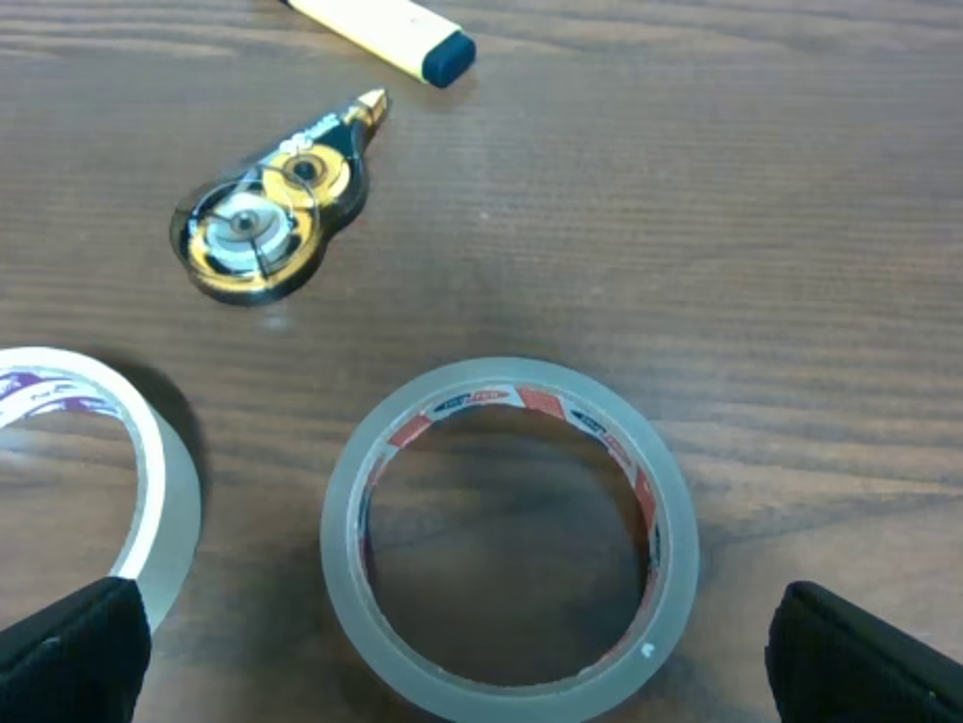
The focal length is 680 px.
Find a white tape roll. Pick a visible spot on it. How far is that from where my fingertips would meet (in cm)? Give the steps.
Where the fingertips would meet: at (445, 617), depth: about 9.5 cm
White tape roll: at (514, 383), depth: about 18.7 cm
Ahead = object depth - fingertip depth = 18.7 - 9.5 = 9.2 cm
Right of the fingertips: about 1.8 cm
Down from the fingertips: about -3.2 cm
Distance = sqrt(ahead^2 + right^2 + down^2) = sqrt(9.2^2 + 1.8^2 + (-3.2)^2) = 9.9 cm
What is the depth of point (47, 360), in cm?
18.1
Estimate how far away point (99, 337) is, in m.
0.213
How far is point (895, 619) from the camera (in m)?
0.168
